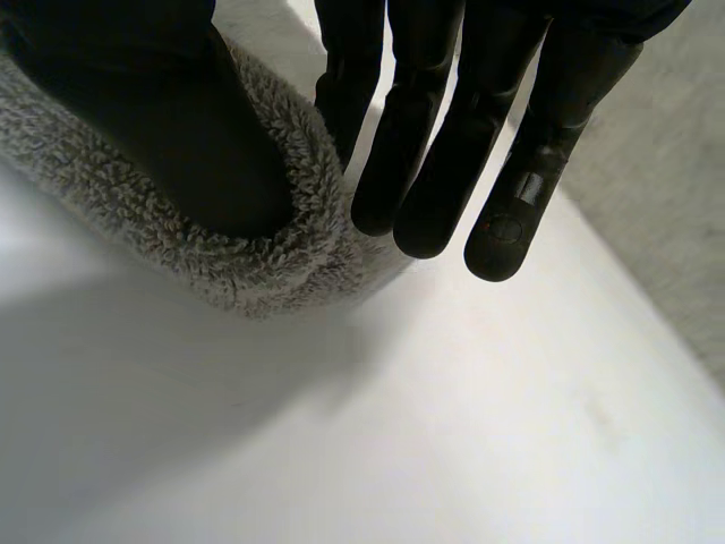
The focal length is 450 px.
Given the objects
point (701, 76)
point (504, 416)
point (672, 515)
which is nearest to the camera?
point (504, 416)

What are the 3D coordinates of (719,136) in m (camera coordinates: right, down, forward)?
(0.429, -0.156, 0.524)

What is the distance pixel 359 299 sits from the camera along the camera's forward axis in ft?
0.686

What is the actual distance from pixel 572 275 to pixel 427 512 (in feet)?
1.095

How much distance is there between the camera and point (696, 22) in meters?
0.512

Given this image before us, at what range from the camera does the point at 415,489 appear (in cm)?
17.0

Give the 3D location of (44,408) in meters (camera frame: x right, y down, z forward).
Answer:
(-0.080, 0.036, 0.112)

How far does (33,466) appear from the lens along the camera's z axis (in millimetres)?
104

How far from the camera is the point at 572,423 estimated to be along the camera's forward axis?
0.272 meters

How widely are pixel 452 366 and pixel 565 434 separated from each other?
95 mm

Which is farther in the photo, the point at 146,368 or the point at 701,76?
the point at 701,76

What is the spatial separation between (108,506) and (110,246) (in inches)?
3.07

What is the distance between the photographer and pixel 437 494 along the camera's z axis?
6.90 inches

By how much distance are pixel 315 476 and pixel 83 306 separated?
0.294 ft

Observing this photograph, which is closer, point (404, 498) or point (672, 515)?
point (404, 498)

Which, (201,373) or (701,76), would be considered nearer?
(201,373)

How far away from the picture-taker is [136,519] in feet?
0.362

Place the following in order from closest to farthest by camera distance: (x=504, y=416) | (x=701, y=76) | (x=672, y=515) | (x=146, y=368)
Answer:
1. (x=146, y=368)
2. (x=504, y=416)
3. (x=672, y=515)
4. (x=701, y=76)

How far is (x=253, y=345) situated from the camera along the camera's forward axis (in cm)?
16.0

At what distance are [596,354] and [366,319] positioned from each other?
249 mm

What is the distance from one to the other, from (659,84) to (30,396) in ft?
2.226

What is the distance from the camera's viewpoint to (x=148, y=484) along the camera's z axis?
0.116 m

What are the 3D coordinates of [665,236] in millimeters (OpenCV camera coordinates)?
(402, -42, 579)
